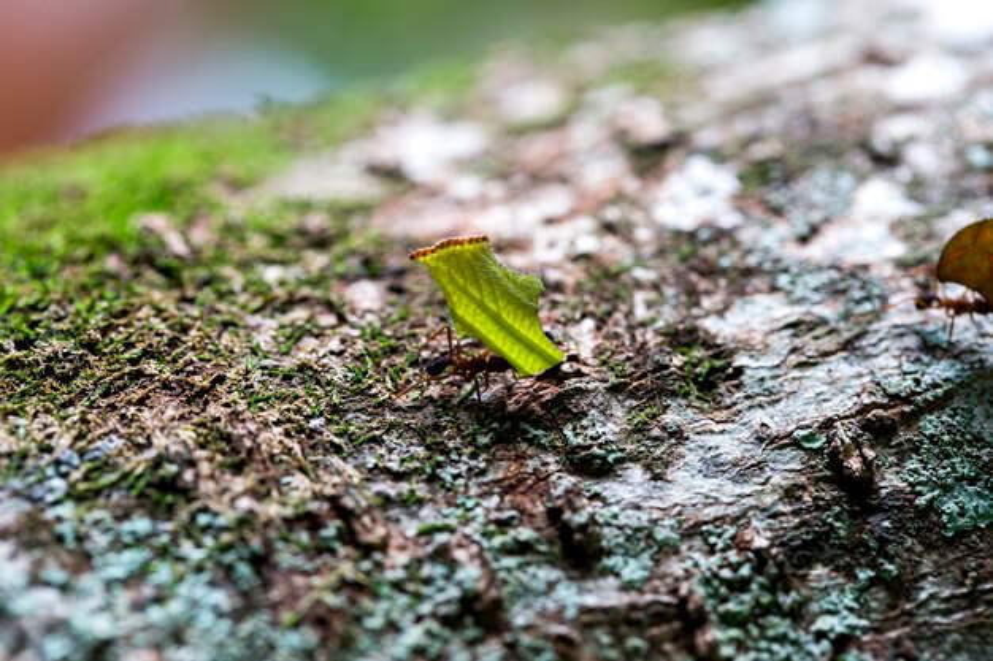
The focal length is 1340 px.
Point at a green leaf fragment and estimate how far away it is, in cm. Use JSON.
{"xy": [490, 301], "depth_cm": 10.3}
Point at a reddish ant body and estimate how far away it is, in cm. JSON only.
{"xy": [460, 365], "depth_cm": 10.6}
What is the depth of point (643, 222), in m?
0.131
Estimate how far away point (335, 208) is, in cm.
13.8
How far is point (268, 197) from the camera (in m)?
0.140
